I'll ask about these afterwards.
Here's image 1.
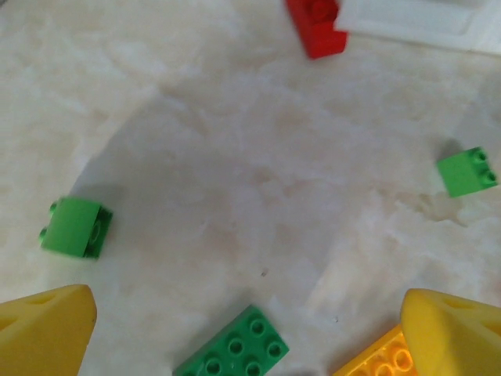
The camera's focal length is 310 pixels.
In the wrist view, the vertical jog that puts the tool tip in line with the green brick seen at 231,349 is 87 millimetres down.
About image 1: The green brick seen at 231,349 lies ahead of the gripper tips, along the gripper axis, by 49 millimetres.
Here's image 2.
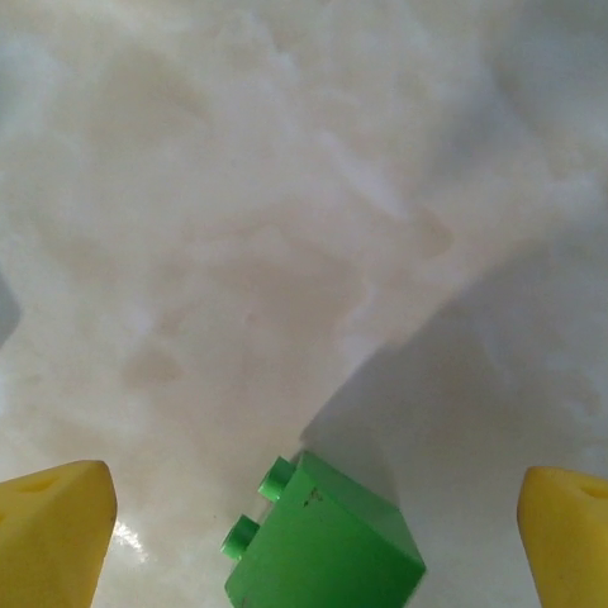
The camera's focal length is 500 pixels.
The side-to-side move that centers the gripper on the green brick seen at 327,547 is 2 millimetres right.
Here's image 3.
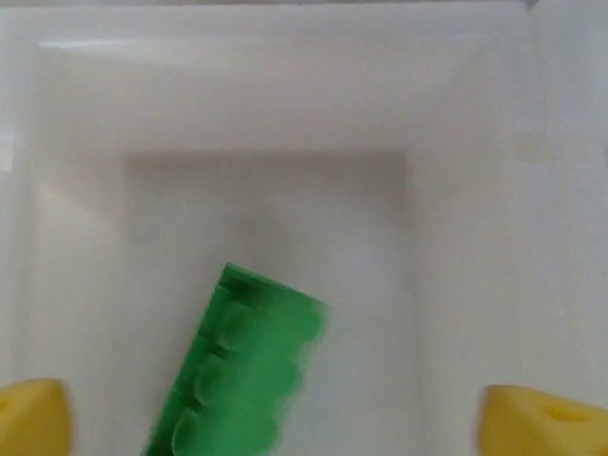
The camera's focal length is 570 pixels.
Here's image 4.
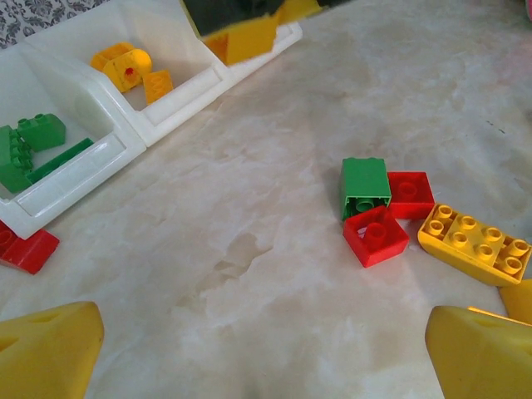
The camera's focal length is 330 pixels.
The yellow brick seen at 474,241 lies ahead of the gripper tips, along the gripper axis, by 114 millimetres.
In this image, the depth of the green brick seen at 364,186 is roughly 237 millimetres.
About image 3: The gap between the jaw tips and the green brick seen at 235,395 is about 60 millimetres.
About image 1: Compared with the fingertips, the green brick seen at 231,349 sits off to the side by 9 millimetres left.
